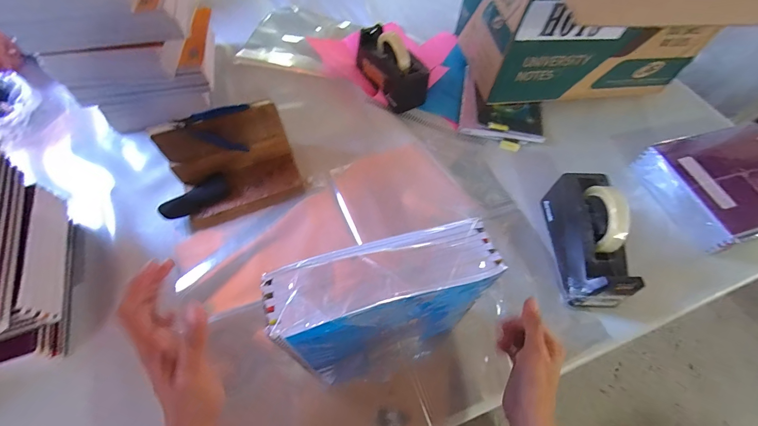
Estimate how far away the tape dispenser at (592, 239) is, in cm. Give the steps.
Opposite edges: (576, 172), (611, 307)
Actual size ≈ 22.0 cm
Size in the image = sqrt((611 - 576)^2 + (307 - 172)^2) = 139 px
Focal length ≈ 330 px
Distance = focal length * actual size / size in the image = 330 * 22.0 / 139 = 52.2 cm
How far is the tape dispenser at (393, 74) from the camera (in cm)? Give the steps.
Opposite edges: (361, 28), (421, 105)
Actual size ≈ 21.6 cm
Size in the image = sqrt((421 - 361)^2 + (105 - 28)^2) = 98 px
Distance = focal length * actual size / size in the image = 330 * 21.6 / 98 = 72.7 cm
